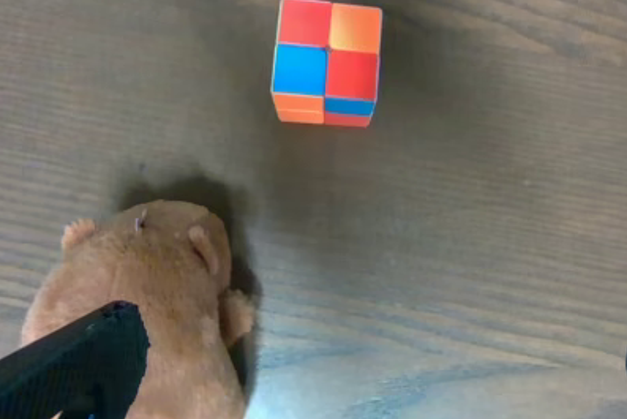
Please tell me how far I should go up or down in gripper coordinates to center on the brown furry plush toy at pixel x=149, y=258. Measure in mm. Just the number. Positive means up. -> -51
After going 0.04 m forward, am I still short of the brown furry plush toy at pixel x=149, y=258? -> yes
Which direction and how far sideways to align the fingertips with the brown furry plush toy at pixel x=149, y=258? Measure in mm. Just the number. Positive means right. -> -88
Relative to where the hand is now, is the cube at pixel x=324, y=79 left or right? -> left
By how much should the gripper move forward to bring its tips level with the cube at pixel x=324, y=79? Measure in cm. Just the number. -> 16.0
